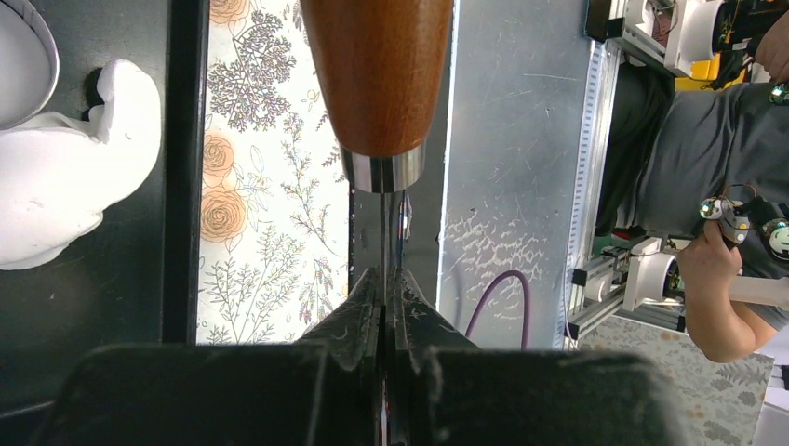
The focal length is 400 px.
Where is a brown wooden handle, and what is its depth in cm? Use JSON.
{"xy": [379, 39], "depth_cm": 6.6}
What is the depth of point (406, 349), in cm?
7.3
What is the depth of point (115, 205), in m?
0.239
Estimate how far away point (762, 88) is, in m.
0.836
